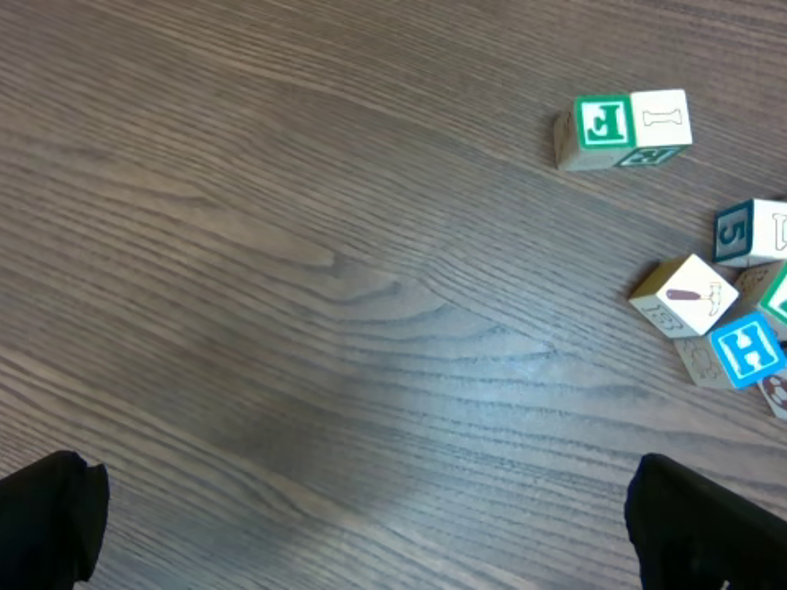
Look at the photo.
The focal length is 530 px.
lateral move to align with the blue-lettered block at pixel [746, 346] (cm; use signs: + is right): 20
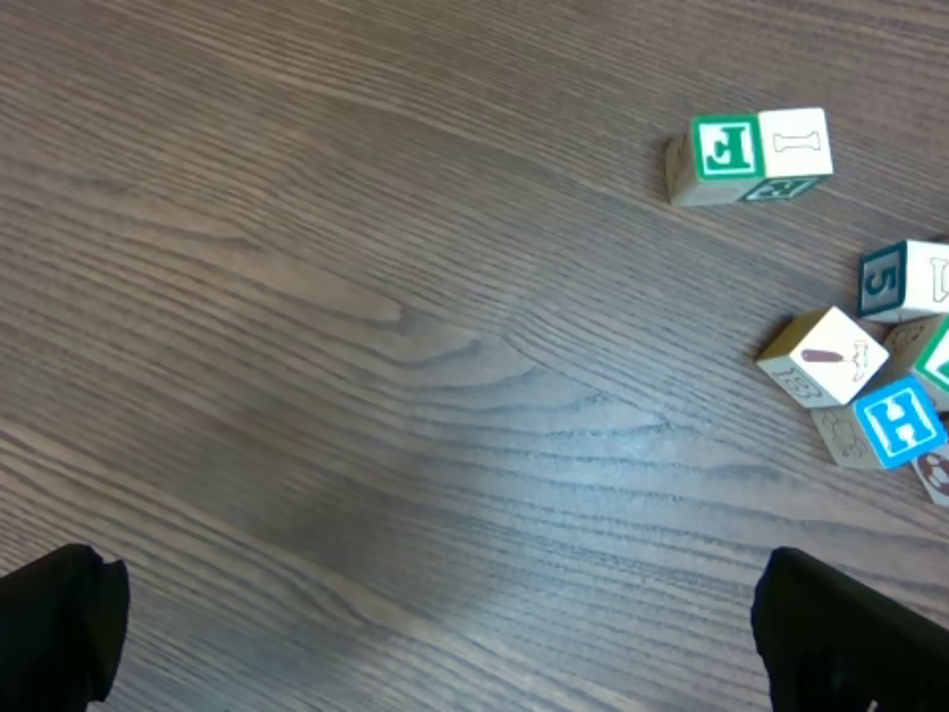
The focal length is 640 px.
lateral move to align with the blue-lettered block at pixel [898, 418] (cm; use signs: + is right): 20
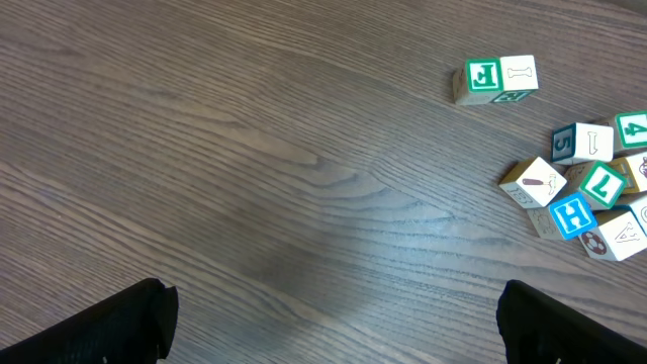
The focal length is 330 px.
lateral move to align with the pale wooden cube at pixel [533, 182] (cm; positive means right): 17
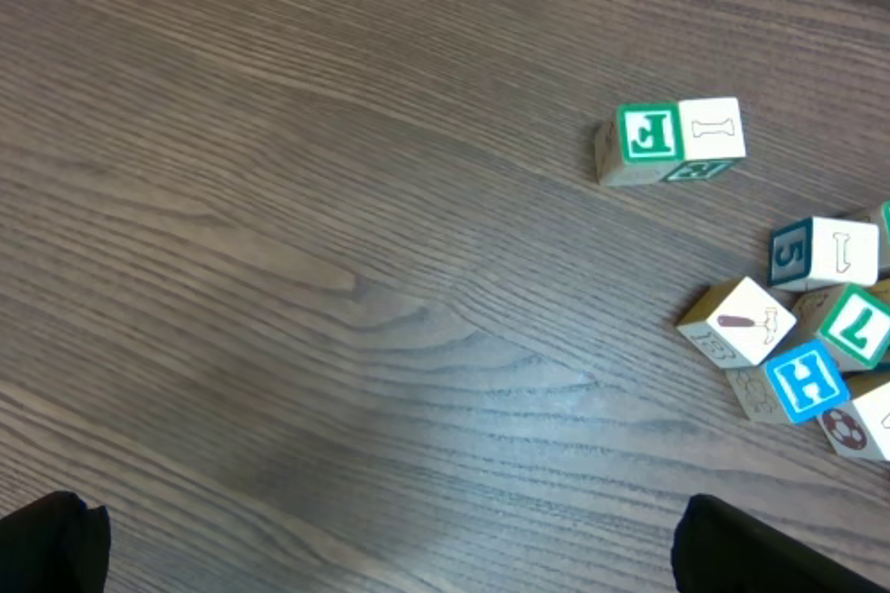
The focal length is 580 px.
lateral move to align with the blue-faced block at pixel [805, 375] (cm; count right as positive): 20
